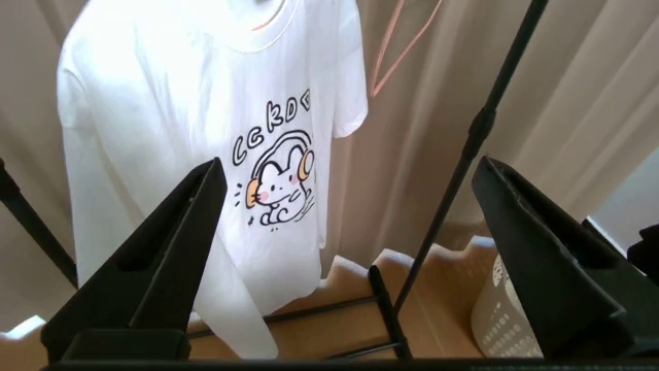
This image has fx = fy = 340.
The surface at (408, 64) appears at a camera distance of 68.4 centimeters.
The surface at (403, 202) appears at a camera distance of 111.4 centimeters.
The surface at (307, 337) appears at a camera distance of 108.2 centimeters.
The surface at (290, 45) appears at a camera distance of 43.8 centimeters.
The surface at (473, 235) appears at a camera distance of 125.6 centimeters.
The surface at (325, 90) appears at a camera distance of 57.4 centimeters.
